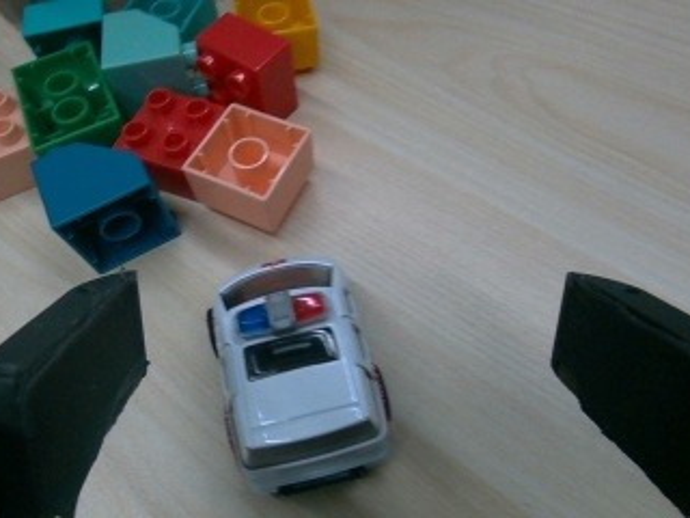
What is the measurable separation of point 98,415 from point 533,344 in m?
0.123

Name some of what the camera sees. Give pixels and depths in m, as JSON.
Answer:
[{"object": "white toy police car", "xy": [298, 374], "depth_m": 0.103}]

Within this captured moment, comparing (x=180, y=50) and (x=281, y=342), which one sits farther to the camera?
(x=180, y=50)

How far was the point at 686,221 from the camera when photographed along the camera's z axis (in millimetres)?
169

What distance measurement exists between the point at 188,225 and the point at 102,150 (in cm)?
3.9

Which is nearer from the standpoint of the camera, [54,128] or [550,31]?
[54,128]

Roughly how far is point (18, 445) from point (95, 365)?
1.7 cm

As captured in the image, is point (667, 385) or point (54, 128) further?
point (54, 128)

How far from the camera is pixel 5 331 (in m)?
0.146

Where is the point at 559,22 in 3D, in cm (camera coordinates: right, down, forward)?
(9.6, -10.6, 21.7)

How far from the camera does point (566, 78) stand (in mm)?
201

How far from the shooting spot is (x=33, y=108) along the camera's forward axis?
0.169m

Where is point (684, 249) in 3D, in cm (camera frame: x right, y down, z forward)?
(11.2, -0.3, 16.3)

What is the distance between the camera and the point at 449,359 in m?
0.145

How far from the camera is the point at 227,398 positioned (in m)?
0.106

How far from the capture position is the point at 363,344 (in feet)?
0.372

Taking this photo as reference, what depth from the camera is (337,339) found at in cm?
10.7

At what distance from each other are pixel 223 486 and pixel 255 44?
145 millimetres
